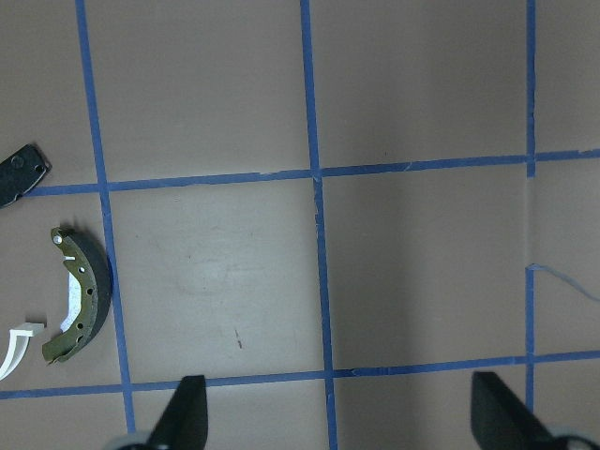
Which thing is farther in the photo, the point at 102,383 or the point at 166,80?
the point at 102,383

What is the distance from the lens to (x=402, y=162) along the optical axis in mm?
507

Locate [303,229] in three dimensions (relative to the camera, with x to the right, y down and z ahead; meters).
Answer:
(-0.005, 0.003, 0.515)

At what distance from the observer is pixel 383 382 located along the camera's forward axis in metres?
0.546

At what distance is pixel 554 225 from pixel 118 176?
1.690 feet

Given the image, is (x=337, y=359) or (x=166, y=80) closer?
(x=166, y=80)

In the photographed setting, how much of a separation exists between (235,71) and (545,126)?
1.177 ft

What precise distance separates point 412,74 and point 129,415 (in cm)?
53.3

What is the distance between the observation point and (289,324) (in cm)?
53.3

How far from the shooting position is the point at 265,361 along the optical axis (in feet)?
1.768

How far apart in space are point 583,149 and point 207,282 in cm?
46.8

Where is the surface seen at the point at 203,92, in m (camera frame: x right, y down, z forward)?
(-0.117, -0.151, 0.494)

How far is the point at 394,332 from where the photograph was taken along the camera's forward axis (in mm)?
538

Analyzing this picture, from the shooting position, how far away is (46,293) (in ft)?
1.718

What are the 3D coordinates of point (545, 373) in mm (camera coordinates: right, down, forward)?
(298, 185, 549)

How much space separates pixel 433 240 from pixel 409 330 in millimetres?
115

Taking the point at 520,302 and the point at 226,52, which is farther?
the point at 520,302

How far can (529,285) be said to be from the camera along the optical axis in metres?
0.531

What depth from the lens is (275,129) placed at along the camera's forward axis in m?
0.499

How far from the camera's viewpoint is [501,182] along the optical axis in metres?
0.512

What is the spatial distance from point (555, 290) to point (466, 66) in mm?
290
